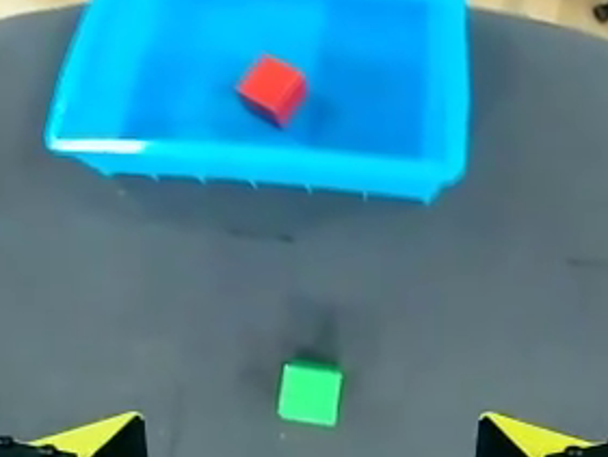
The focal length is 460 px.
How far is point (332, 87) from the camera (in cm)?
28.1
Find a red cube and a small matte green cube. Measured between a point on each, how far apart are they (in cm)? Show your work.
Red cube: at (273, 85), depth ≈ 25.1 cm
Small matte green cube: at (310, 384), depth ≈ 23.4 cm
Difference across the image ≈ 16.8 cm
Depth difference = 25.1 - 23.4 = 1.7 cm
Straight-line distance = √(difference across the image² + depth difference²) = √(16.8² + 1.7²) = 16.9 cm
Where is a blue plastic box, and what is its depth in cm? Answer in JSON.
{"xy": [360, 3], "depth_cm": 28.7}
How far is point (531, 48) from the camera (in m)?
0.282
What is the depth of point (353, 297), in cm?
26.7
